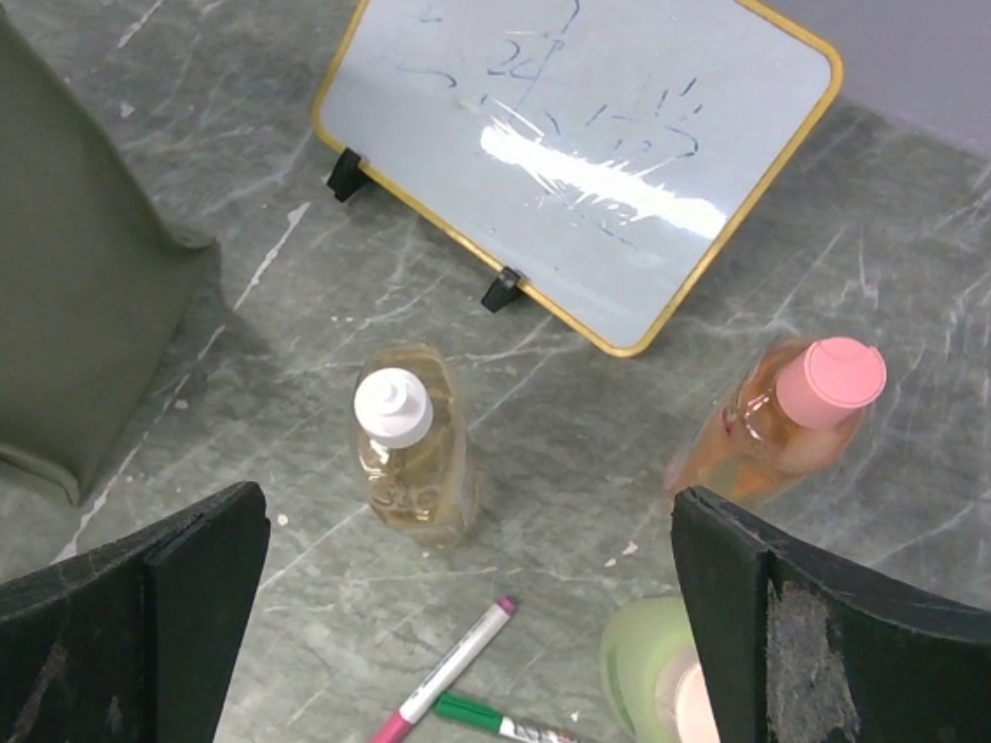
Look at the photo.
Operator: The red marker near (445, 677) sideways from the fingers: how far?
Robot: It's 2.7 centimeters to the left.
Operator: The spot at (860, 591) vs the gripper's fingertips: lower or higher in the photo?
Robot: The spot at (860, 591) is lower in the photo.
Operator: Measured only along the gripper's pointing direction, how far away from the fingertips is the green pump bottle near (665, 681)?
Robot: The green pump bottle near (665, 681) is 0.9 centimeters ahead.
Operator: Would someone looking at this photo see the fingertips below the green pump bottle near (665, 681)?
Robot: No.
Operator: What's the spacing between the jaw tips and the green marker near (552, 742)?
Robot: My estimate: 30.9 centimeters.
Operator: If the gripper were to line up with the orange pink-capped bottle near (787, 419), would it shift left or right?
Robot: Right.
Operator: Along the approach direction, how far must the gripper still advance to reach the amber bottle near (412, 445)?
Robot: It's 9.5 centimeters.
